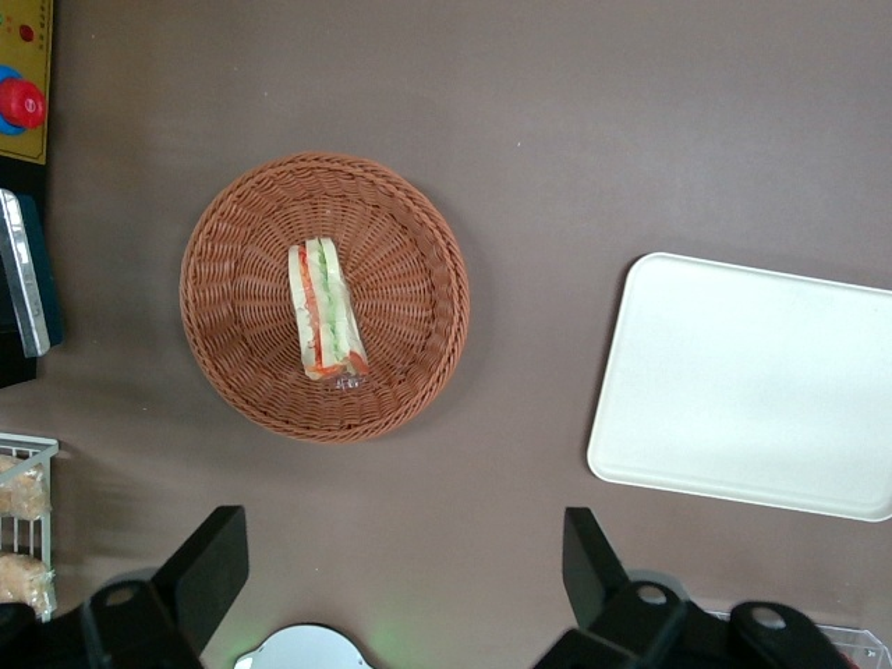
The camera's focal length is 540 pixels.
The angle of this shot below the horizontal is 79 deg.
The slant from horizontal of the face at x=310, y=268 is 42 deg.
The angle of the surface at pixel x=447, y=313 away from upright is 31 deg.
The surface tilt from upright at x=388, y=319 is 88 deg.
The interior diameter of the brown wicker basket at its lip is 11 inches.
